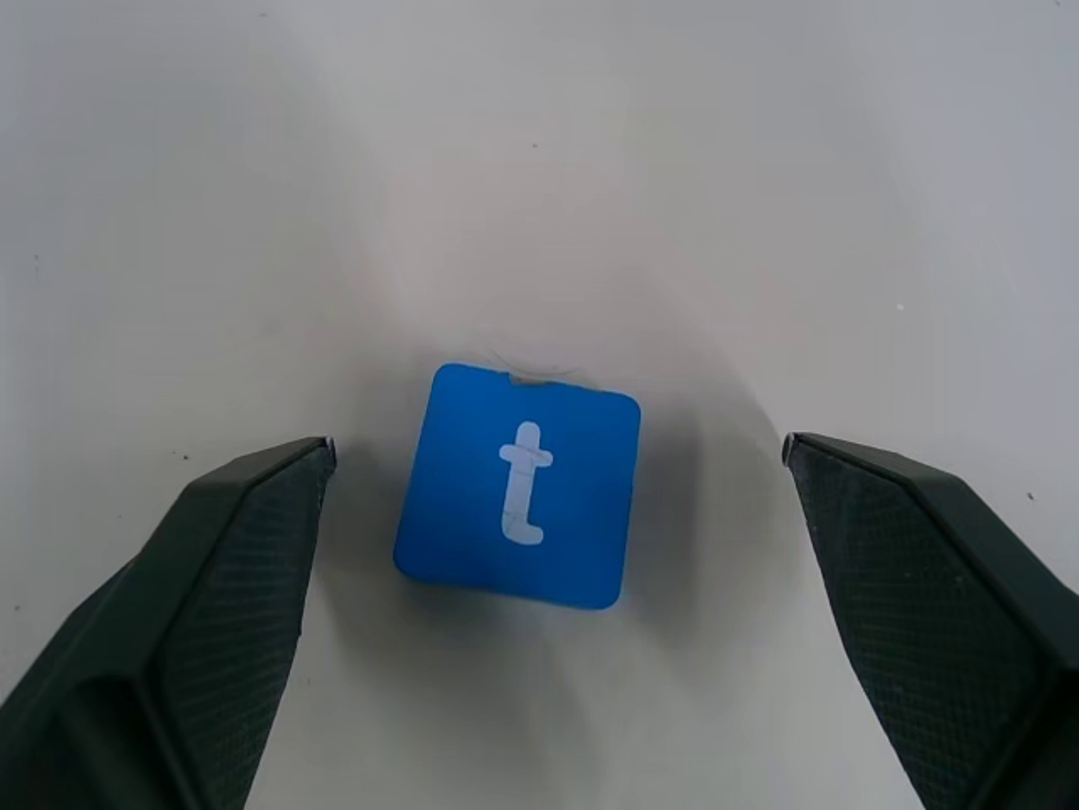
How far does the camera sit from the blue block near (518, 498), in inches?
That's 3.7 in.
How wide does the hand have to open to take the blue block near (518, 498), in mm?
That'd be about 31 mm.
